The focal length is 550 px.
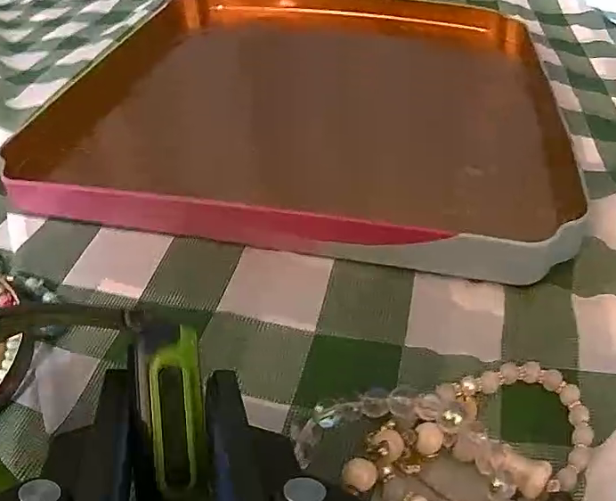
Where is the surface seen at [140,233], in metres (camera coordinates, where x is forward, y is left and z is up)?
(0.200, 0.063, 0.007)

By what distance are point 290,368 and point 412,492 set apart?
5.1cm

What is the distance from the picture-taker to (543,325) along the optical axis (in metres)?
0.164

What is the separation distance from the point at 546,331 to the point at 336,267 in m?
0.074

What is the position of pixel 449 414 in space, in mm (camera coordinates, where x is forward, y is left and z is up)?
(140, -40, -43)

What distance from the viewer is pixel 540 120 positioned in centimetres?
25.6

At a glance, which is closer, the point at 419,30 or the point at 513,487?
the point at 513,487

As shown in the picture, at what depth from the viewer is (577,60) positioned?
1.053ft

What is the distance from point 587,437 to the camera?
0.132 meters

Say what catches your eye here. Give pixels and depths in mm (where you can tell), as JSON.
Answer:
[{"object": "black-and-green watch band", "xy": [175, 416]}, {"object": "orange tray", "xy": [295, 122], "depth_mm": 262}]

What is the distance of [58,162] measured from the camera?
242mm

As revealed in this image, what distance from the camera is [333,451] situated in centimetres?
13.7

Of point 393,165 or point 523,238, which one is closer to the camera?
point 523,238

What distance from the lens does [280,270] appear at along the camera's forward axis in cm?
18.4

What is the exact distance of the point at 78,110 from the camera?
26.5 cm

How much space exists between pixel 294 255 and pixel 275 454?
0.352 feet

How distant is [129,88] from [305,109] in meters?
0.108

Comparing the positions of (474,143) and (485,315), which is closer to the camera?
(485,315)
